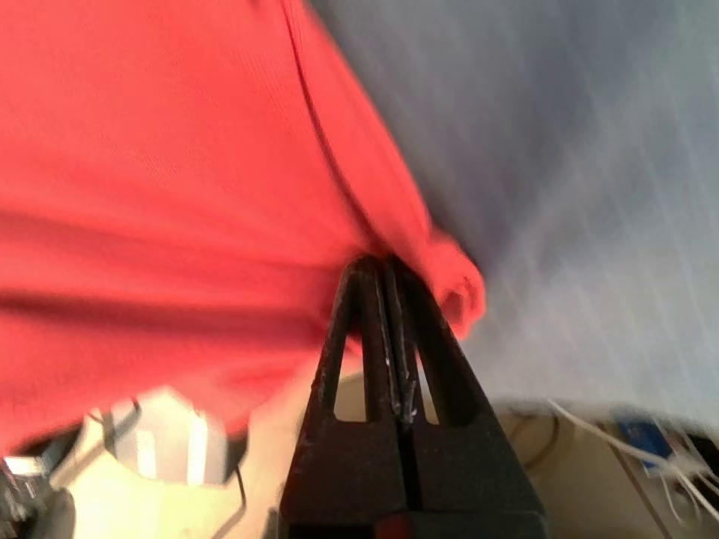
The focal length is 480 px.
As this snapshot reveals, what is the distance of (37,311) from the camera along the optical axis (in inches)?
4.79

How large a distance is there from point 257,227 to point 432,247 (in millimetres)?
44

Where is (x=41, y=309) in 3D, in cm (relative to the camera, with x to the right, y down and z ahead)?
(-8.3, 1.0, 12.1)

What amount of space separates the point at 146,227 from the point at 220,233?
18 millimetres

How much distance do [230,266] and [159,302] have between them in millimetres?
21

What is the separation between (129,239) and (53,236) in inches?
0.68

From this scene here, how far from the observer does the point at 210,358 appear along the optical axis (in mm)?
129

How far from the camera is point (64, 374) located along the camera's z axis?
12.7 cm

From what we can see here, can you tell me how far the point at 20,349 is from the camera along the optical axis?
0.406 feet

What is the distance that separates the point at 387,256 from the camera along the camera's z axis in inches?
4.83

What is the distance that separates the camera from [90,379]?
0.128 meters

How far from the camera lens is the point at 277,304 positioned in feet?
0.426

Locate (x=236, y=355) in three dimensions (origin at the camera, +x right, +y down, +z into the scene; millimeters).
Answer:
(-34, 23, 130)

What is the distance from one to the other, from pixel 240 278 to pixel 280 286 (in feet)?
0.035

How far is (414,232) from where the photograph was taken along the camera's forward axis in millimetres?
117

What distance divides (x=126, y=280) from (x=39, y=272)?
0.067ft

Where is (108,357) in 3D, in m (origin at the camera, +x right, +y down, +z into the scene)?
(-0.068, 0.024, 0.127)

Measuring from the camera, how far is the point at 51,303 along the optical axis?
4.76 inches
